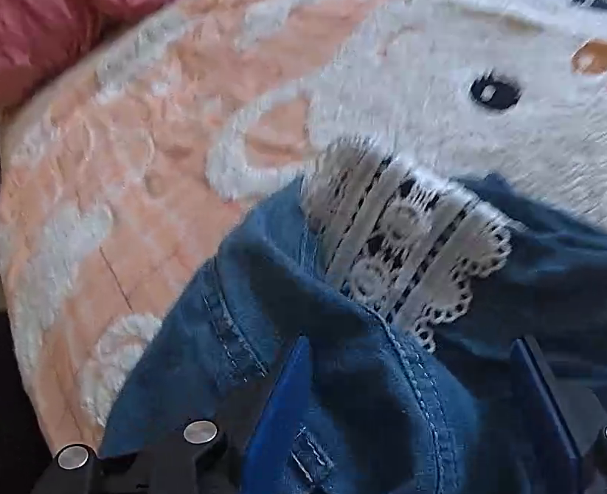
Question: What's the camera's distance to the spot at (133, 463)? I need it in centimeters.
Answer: 7.8 cm

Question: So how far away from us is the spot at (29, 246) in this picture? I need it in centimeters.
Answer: 33.5 cm

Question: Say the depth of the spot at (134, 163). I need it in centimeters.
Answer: 32.1 cm

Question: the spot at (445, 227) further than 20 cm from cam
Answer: no

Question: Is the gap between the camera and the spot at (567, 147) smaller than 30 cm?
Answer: yes

